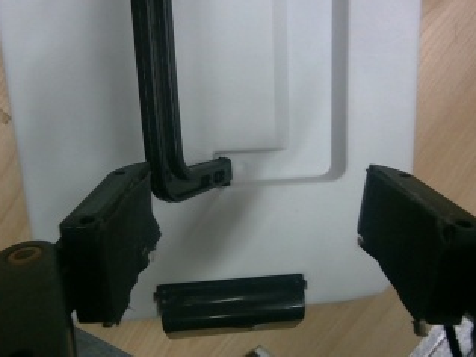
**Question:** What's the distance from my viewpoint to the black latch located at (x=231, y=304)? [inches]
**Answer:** Approximately 5.9 in.

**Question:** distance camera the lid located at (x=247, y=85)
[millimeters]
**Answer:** Approximately 143 mm.

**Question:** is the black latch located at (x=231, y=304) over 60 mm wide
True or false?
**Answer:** False.

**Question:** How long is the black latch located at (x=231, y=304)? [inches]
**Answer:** Approximately 2.7 in.

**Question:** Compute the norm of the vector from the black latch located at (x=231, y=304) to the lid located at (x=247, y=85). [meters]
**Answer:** Approximately 0.099 m.

